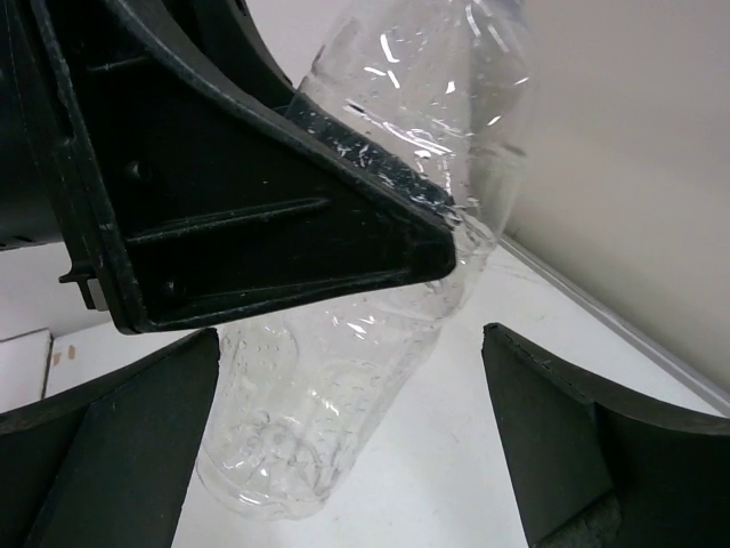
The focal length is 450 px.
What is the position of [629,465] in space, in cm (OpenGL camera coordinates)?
(3.9, -2.8, -6.6)

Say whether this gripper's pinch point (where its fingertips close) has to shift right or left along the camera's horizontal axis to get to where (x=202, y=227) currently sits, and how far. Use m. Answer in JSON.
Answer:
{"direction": "left", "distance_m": 0.035}

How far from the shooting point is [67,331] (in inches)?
26.23

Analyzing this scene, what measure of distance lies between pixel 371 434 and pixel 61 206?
0.432 metres

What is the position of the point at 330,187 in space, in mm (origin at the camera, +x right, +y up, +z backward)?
(-9, 22, -113)

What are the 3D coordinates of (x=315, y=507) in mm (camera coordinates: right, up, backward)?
(-50, -221, -430)

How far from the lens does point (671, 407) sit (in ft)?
0.262

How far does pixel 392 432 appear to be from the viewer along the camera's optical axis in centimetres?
49.0

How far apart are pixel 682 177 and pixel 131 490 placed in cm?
60.0

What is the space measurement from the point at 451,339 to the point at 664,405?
0.522 meters

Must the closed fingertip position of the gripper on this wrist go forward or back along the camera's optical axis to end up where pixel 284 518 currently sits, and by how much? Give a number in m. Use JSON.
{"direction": "forward", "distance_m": 0.273}

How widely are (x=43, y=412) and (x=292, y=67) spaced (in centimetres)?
62.7

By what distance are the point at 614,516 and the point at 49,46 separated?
0.462 ft

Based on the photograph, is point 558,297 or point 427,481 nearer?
point 427,481

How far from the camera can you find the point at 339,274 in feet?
0.391

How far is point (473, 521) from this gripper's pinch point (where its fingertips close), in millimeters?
346

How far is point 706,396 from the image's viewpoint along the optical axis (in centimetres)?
50.2

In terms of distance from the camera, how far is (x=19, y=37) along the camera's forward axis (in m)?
0.101

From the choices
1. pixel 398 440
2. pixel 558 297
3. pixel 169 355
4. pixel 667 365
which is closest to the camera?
pixel 169 355

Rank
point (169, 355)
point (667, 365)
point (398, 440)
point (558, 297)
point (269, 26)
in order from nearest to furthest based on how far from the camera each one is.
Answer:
point (169, 355), point (398, 440), point (667, 365), point (269, 26), point (558, 297)

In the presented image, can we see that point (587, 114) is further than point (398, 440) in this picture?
Yes

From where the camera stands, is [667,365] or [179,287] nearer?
[179,287]

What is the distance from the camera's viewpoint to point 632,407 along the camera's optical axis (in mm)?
79

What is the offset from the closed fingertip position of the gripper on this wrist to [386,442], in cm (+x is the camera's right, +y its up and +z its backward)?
(2.5, -15.7, -33.1)

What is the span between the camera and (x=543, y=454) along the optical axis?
0.324ft

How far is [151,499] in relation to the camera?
101 mm

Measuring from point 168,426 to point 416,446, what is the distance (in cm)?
40.3
